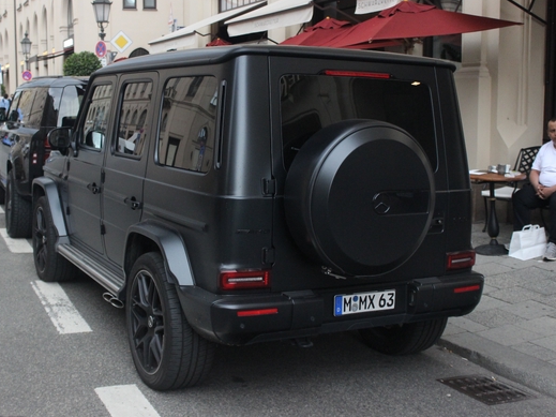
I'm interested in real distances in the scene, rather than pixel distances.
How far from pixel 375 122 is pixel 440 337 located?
2.18 meters

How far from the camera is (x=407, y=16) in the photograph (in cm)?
922

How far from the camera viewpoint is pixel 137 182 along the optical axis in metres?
4.92

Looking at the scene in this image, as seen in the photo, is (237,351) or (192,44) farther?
(192,44)

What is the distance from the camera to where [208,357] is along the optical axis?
4385 millimetres

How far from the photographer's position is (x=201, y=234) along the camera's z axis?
13.5ft

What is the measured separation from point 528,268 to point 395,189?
13.8 ft

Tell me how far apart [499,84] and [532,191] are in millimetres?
2341

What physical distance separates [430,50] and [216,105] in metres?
8.12

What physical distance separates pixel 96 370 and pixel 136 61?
213cm

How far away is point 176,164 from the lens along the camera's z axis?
14.7 ft

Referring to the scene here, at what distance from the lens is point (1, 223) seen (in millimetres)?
10656

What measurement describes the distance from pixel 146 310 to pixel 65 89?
16.7 feet

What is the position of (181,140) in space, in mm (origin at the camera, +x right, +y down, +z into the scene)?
(-572, -401, 4464)

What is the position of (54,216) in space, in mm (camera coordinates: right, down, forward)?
(-2001, 67, 6694)

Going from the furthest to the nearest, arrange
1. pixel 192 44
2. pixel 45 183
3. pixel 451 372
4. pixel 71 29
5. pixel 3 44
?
1. pixel 3 44
2. pixel 71 29
3. pixel 192 44
4. pixel 45 183
5. pixel 451 372

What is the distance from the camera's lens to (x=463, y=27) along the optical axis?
29.5 feet

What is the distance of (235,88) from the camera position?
400 centimetres

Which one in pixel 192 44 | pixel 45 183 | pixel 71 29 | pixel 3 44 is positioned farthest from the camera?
pixel 3 44

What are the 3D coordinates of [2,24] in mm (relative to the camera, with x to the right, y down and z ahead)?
(-23952, -16033, 64851)

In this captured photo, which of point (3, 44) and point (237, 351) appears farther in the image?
point (3, 44)

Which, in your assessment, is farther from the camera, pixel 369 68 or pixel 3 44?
pixel 3 44

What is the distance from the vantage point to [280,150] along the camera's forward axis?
13.4 feet
